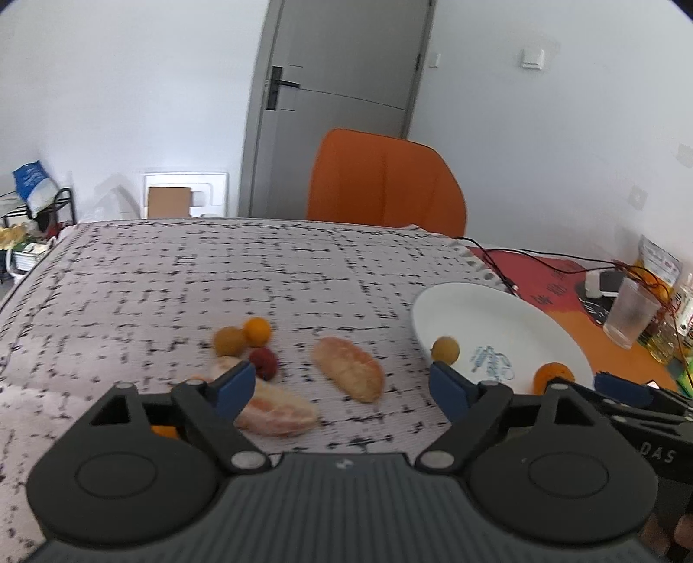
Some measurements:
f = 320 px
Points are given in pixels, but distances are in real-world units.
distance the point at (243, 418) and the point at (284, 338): ~10.0 cm
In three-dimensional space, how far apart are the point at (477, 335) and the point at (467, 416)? ~27.3 cm
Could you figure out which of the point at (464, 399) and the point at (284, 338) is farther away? the point at (284, 338)
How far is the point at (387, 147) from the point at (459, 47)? ~94.9 cm
